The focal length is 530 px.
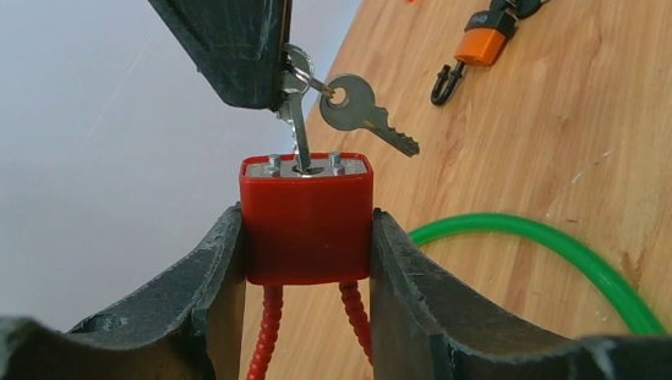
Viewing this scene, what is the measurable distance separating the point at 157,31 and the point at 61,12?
0.114 m

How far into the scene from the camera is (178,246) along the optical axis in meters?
0.109

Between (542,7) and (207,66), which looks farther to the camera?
(542,7)

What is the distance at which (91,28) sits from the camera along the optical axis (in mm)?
630

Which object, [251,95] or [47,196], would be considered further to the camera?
[47,196]

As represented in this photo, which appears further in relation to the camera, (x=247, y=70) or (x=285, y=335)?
(x=285, y=335)

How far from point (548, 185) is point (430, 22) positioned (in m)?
0.310

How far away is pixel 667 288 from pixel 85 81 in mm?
616

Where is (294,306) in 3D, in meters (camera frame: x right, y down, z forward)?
(-0.039, 0.108, 0.502)

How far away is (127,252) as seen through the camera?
630 mm

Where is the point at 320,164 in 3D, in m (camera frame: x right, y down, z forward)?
(-0.004, -0.007, 0.136)

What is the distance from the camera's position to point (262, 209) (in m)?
0.129

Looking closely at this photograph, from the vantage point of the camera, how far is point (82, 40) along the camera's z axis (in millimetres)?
623

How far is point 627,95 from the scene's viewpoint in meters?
0.304

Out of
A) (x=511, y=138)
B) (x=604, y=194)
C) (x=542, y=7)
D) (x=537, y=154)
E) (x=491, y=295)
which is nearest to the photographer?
(x=491, y=295)

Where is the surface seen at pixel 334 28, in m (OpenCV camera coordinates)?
(-0.002, -0.251, 0.808)

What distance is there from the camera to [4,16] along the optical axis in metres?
0.583

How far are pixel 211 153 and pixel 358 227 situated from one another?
1.930ft

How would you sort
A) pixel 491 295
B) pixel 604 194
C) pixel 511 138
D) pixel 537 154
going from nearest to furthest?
pixel 491 295
pixel 604 194
pixel 537 154
pixel 511 138

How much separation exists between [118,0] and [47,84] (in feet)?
0.464

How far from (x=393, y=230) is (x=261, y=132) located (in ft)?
2.031

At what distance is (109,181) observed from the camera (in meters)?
0.627

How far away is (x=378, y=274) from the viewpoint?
4.67 inches
